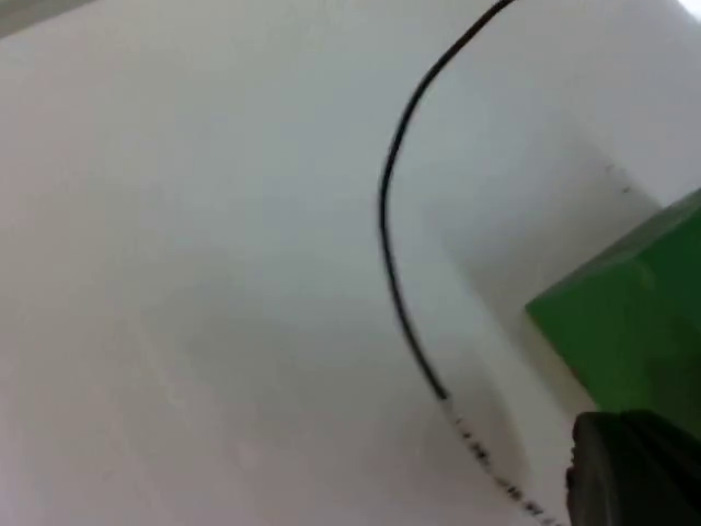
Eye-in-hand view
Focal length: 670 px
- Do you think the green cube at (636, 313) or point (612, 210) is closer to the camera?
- the green cube at (636, 313)
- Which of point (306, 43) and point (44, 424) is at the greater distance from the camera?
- point (306, 43)
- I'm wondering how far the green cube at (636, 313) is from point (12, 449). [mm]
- 130mm
